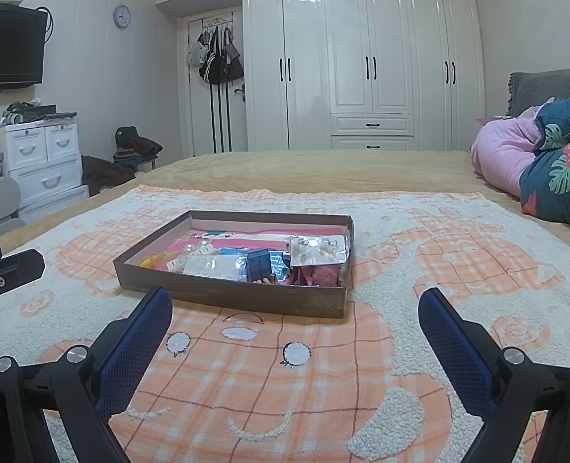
Operator: small dark blue box visible?
Robot: Yes
